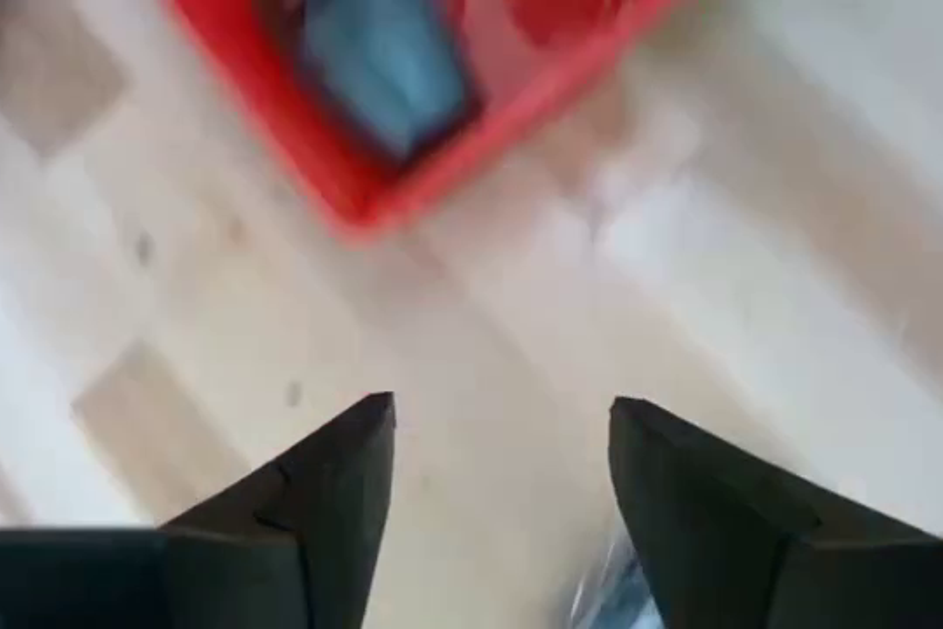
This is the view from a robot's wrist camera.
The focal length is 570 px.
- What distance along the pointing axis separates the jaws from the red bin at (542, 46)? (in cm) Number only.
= 11
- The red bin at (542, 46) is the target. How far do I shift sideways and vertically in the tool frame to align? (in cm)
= right: 2; up: 7
